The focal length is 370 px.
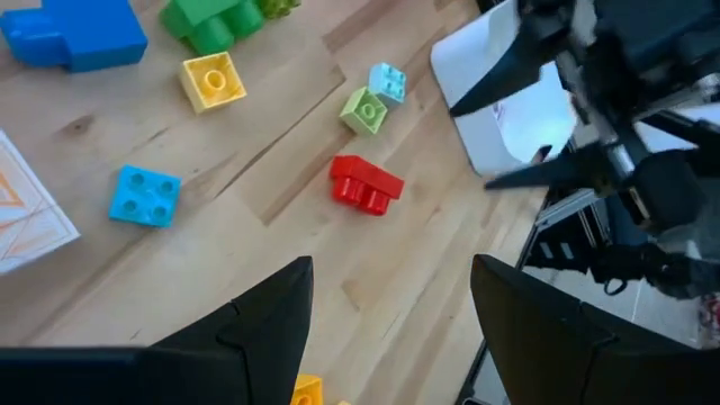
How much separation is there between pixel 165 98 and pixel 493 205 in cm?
41.2

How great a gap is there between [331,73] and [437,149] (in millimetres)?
160

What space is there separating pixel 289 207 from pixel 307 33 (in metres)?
0.15

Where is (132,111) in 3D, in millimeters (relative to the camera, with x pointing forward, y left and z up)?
(231, 148, 60)

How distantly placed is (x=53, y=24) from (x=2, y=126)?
0.202 ft

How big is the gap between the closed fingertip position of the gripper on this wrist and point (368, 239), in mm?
246

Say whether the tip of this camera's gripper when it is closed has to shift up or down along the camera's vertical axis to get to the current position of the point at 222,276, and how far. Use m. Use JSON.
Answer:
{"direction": "down", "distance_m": 0.032}

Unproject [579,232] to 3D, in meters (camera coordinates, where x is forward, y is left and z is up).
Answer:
(0.681, -0.408, -0.050)

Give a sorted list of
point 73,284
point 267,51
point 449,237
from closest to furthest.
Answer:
point 73,284
point 267,51
point 449,237

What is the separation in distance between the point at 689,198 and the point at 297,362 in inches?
8.51

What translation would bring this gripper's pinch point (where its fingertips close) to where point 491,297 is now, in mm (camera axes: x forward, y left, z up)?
(-17, -23, -4)

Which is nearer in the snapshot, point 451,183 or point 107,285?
point 107,285

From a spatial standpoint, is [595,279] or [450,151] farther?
[595,279]

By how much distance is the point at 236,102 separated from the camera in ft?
0.91

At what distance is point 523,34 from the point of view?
0.23 metres

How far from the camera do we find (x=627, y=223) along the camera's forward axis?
723mm

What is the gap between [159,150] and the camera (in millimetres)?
240

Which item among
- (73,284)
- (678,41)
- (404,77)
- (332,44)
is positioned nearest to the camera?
(678,41)

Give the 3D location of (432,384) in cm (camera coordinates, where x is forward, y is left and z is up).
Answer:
(40.6, -7.8, -20.0)

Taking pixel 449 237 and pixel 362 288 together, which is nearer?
pixel 362 288

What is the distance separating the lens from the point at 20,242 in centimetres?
18.1

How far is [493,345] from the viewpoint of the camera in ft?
0.30

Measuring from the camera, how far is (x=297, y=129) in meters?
0.31

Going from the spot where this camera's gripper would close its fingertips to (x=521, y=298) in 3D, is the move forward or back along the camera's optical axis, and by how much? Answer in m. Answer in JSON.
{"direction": "back", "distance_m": 0.031}

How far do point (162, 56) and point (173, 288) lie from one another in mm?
156

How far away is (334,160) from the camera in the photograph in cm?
32.6

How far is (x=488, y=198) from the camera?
49.7 centimetres
